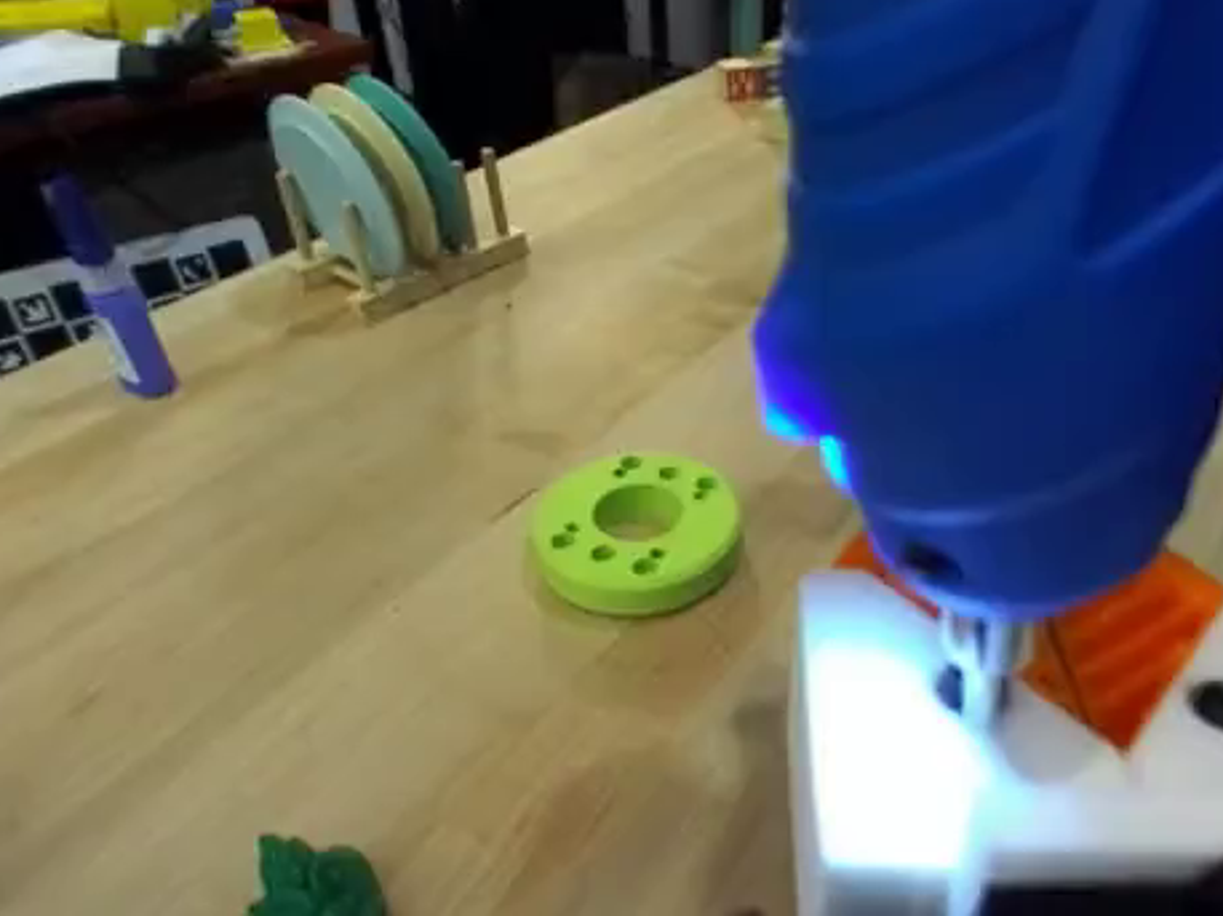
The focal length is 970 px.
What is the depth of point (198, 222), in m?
1.452
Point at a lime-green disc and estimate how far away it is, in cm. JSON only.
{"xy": [636, 535], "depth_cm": 42.8}
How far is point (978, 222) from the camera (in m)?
0.097
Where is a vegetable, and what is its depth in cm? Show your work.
Position in the image: (316, 874)
Endpoints: (257, 874), (375, 874)
Apparent span = 375 − 257 = 118 px
Actual span ≈ 3.2 cm
Distance = focal length × actual span / apparent span = 970 × 3.2 / 118 = 26.3 cm
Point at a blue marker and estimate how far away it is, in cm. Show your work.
Position in the image: (124, 316)
Endpoints: (62, 174), (155, 396)
Apparent span = √((155 − 62)² + (396 − 174)²) = 241 px
Actual span ≈ 11.7 cm
Distance = focal length × actual span / apparent span = 970 × 11.7 / 241 = 47.1 cm
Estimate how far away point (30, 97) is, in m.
1.215
